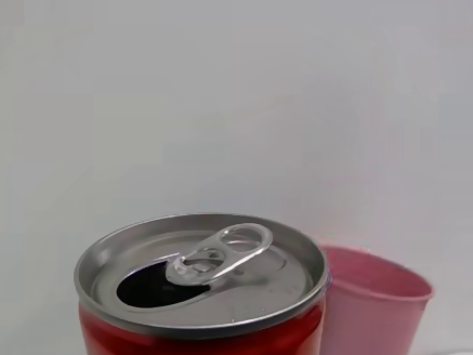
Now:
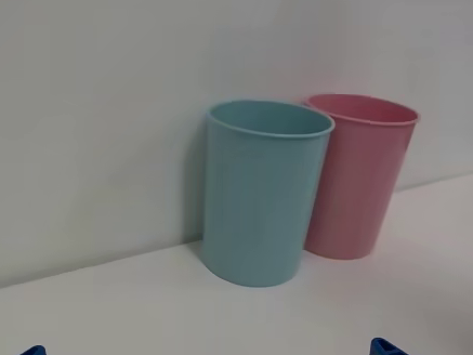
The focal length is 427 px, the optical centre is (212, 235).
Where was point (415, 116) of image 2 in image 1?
[428, 290]
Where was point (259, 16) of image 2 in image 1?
[247, 157]
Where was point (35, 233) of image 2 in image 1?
out of view
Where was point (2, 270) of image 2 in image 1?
out of view
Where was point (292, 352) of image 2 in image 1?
out of view
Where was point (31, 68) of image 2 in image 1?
out of view
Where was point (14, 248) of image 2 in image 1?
out of view
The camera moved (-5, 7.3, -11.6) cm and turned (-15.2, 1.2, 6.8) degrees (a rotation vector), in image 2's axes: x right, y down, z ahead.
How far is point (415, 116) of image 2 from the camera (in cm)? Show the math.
In image 1: (428, 290)
Lens distortion: small
With the camera's turn undone = (428, 290) rotated by (15.2, -1.2, -6.8) degrees = (417, 151)
Disparity in y = 151 - 116 = 35 px
Pixels from centre = 151 - 235 = -84 px
Depth = (focal length · move down - pixels from centre · move ahead) / disparity = (427 · 7.3 - (-84) · (-11.6)) / 35 = (3117.1 - 974.4) / 35 = 2142.7 / 35 = 61.2 cm
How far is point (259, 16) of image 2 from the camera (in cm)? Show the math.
In image 1: (247, 157)
Lens distortion: small
With the camera's turn undone = (247, 157) rotated by (15.2, -1.2, -6.8) degrees = (223, 28)
Disparity in x = 223 - 259 = -36 px
Pixels from centre = 223 - 212 = 11 px
Depth = (focal length · move right - pixels from centre · move ahead) / disparity = (427 · (-5) - 11 · (-11.6)) / (-36) = (-2135 - (-127.6)) / (-36) = -2007.4 / (-36) = 55.8 cm
